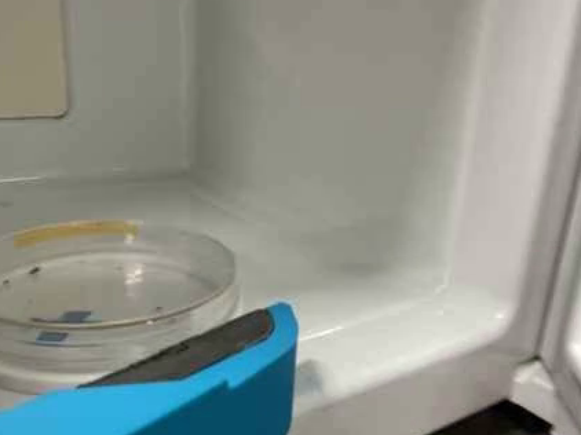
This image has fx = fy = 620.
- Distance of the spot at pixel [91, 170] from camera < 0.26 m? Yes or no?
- no
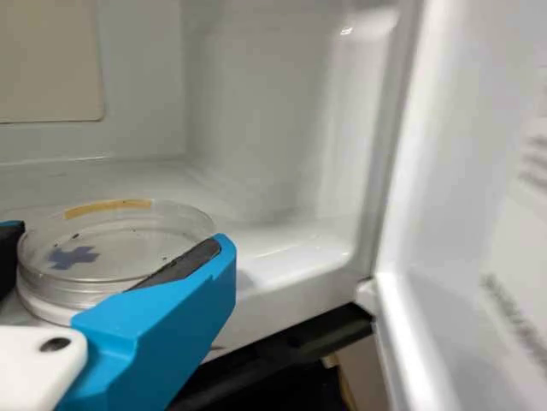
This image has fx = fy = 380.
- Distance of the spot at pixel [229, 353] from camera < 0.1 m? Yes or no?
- no
